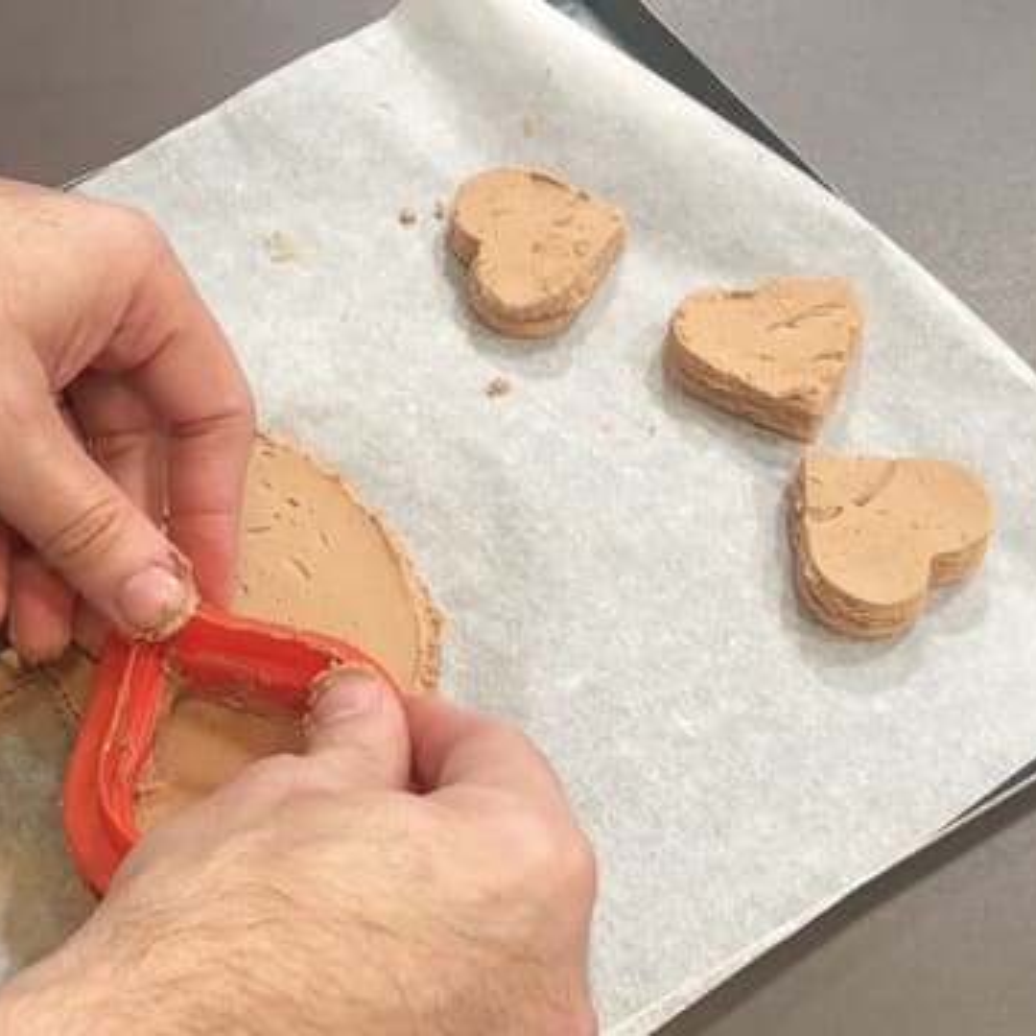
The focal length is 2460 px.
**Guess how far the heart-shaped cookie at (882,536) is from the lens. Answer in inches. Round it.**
28 inches

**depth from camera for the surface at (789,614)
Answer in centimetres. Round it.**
71 centimetres

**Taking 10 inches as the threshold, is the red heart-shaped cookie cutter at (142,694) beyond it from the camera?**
Yes

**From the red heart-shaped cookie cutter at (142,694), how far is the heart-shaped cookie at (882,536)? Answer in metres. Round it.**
0.22 metres

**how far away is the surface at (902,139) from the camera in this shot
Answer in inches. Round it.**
33 inches

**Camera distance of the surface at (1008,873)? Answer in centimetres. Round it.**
68 centimetres

